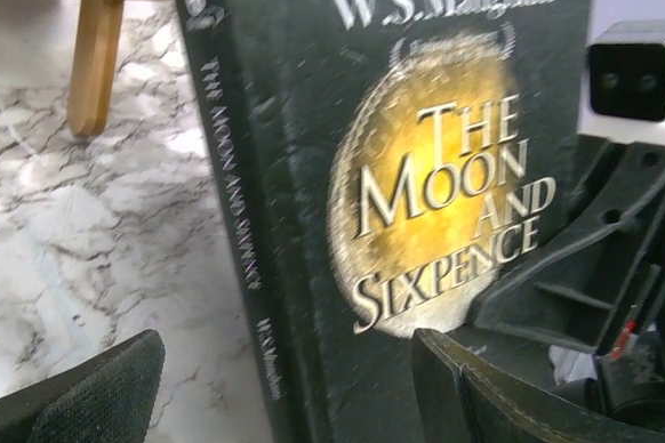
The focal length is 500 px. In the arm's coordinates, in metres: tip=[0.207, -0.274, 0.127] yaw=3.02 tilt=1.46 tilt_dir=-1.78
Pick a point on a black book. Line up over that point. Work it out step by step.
Black book: at (387, 103)
Spot straight below the gripper: (269, 348)
Offset right in the image ≈ 0.000 m
Offset up in the image ≈ 0.060 m
Image right, in the arm's axes = (cos(yaw), sin(yaw)) = (cos(3.02), sin(3.02)) = (-0.993, 0.121)
Image up, in the arm's axes = (-sin(yaw), cos(yaw)) = (-0.121, -0.993)
Move = offset right * image right + offset up * image up = 0.000 * (-0.993, 0.121) + 0.060 * (-0.121, -0.993) = (-0.007, -0.060) m
Goal = tip + move = (0.207, -0.274) + (-0.007, -0.060) = (0.200, -0.334) m
Length of the move = sqrt((-0.007)^2 + (-0.060)^2) = 0.060 m
Already lined up (within 0.02 m)? 0.060 >= 0.02, so no
